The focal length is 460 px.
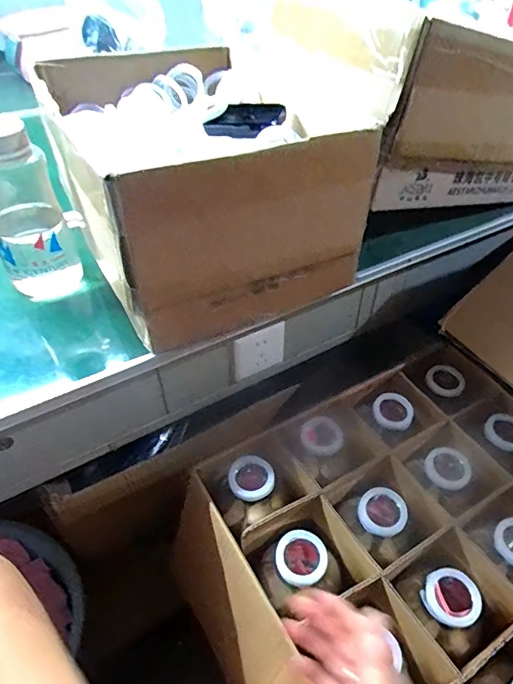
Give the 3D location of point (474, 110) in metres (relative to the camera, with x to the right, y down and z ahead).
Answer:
(0.287, -0.304, 0.610)

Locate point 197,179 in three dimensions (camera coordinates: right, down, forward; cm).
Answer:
(-5.1, -14.1, 40.6)

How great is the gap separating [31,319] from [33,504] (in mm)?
410

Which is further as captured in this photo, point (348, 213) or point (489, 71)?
point (489, 71)

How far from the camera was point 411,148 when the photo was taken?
585 mm

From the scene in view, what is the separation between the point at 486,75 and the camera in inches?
22.98

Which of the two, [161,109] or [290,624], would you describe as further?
[161,109]

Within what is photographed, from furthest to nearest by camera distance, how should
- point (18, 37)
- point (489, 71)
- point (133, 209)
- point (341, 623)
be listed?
point (18, 37) > point (489, 71) > point (133, 209) > point (341, 623)

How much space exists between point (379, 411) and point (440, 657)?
290 millimetres

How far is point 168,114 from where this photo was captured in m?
0.680

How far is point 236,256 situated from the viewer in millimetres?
479

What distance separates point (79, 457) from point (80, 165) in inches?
13.99

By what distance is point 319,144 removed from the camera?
44.3cm

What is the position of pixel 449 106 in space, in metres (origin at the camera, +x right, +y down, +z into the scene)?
(0.240, -0.293, 0.578)

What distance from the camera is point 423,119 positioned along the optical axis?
56.7 cm

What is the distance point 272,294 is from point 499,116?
0.422 meters

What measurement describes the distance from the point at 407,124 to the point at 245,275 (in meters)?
0.275

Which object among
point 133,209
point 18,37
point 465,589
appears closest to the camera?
point 133,209

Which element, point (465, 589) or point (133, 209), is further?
point (465, 589)

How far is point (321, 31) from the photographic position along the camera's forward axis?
0.610m

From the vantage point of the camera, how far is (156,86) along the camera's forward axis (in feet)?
2.156

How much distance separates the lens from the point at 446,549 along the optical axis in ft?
1.785

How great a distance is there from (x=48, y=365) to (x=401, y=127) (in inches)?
19.50
